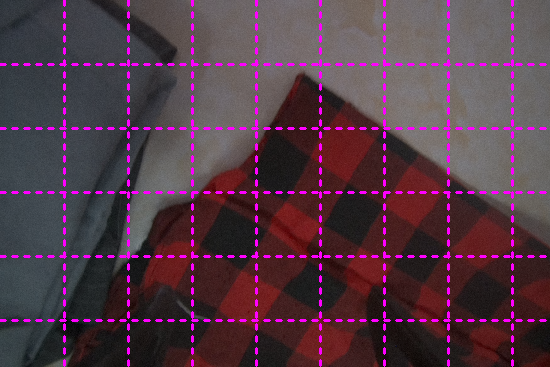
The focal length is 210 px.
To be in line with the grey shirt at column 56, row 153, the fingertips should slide 3.9 in left.
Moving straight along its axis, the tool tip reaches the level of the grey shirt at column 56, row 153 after 1.3 in.
